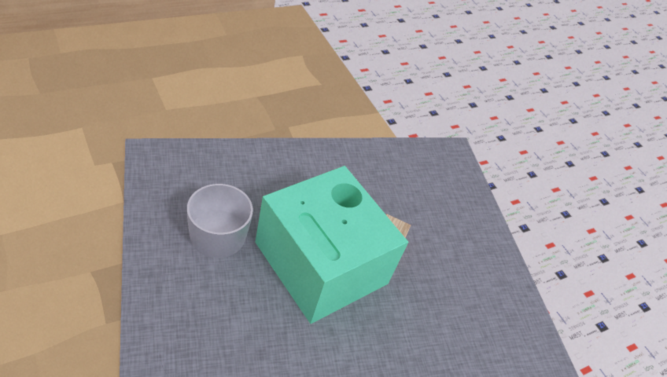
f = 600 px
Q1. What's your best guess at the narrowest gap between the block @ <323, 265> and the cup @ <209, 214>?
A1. 0.7 cm

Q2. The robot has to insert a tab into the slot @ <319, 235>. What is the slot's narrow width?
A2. 1.3 cm

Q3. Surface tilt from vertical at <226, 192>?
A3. 2 degrees

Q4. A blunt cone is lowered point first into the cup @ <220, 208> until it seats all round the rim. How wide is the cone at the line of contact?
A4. 5.4 cm

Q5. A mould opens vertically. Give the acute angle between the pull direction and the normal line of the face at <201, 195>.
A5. 87 degrees

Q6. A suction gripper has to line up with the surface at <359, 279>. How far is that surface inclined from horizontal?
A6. 90 degrees

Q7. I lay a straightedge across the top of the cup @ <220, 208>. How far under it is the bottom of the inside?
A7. 3.4 cm

